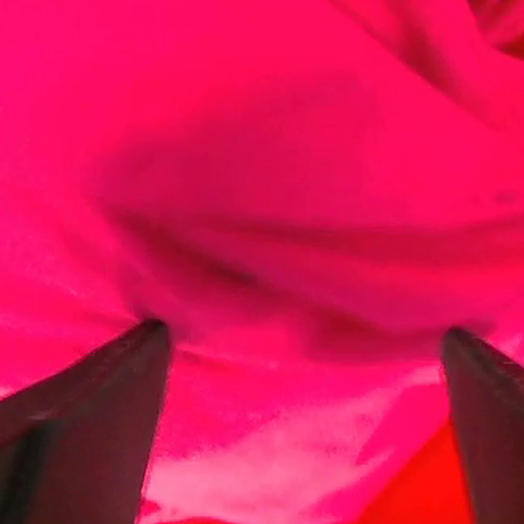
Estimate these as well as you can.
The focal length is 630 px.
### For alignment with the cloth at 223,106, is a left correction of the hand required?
yes

